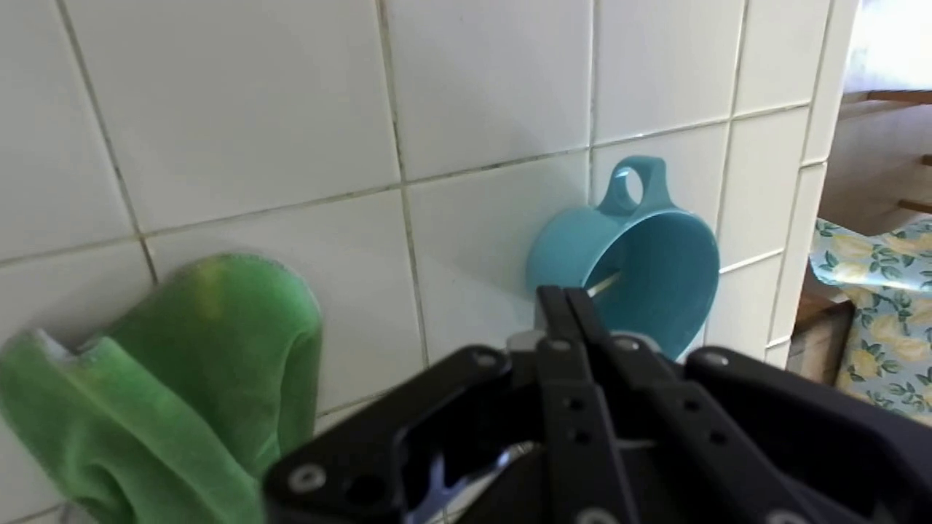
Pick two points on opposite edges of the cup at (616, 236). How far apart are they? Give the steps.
True span ≈ 9.0 cm
Edge pixels: (560, 212), (718, 281)
Apparent span = sqrt((718 - 560)^2 + (281 - 212)^2) = 172 px
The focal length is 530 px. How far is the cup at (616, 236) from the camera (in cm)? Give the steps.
Distance from the camera = focal length * true span / apparent span = 530 * 9.0 / 172 = 27.7 cm
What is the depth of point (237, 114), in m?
0.213
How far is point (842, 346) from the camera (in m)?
1.553
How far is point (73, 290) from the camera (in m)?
0.209
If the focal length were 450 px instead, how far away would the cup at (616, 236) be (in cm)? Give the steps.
Distance from the camera = focal length * true span / apparent span = 450 * 9.0 / 172 = 23.5 cm
